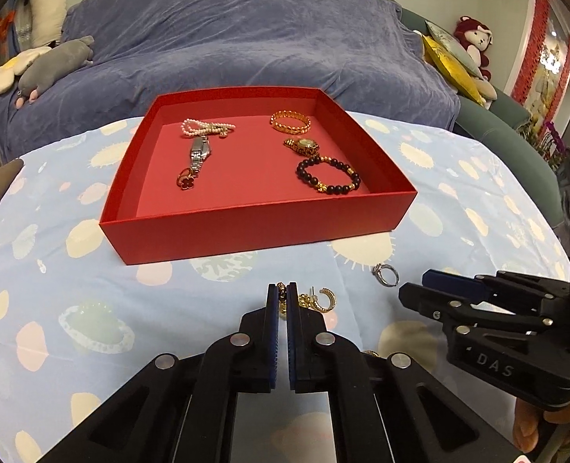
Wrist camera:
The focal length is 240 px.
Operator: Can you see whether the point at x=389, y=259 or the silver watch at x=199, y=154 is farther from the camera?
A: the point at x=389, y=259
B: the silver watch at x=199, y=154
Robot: B
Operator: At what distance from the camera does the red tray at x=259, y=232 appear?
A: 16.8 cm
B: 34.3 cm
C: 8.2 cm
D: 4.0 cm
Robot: A
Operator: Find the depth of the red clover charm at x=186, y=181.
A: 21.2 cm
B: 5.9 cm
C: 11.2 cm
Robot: A
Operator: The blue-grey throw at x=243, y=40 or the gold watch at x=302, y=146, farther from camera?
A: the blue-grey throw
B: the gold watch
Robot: A
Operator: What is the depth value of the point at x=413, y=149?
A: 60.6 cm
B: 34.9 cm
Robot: B
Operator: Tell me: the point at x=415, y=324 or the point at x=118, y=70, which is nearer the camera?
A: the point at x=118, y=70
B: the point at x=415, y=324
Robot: B
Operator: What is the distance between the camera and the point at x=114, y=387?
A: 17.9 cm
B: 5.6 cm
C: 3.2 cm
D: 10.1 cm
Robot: D
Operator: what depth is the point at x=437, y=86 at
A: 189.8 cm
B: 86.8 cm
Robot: B
